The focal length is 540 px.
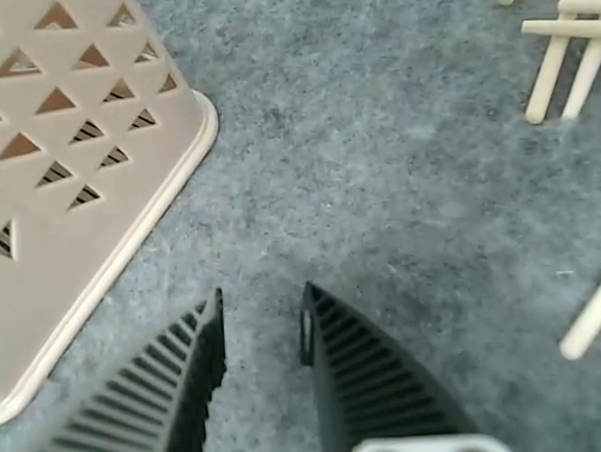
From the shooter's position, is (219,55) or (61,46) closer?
(61,46)

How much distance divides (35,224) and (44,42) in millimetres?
49

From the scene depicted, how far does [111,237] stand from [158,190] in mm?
22

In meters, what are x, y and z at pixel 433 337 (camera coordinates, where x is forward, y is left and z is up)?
(0.155, -0.037, -0.031)

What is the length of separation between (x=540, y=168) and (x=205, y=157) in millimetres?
109

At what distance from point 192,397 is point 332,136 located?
4.34 inches

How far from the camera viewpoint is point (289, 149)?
7.32 inches

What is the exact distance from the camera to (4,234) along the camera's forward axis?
0.456ft

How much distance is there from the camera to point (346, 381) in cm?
9.6

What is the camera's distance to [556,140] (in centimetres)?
16.8

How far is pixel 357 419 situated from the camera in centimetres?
8.7

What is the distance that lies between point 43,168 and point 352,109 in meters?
0.100

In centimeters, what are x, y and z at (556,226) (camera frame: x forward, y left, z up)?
(15.8, -7.3, 0.0)

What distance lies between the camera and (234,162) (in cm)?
18.9

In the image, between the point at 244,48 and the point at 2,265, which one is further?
the point at 244,48

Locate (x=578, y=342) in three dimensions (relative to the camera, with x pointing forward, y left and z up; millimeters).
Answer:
(145, -72, -30)

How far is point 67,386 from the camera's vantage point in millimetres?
172

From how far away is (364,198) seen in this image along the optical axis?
17.4 cm

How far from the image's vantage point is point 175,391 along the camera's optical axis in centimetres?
9.4

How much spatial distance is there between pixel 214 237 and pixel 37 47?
3.12 inches

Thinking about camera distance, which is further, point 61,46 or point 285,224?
point 285,224
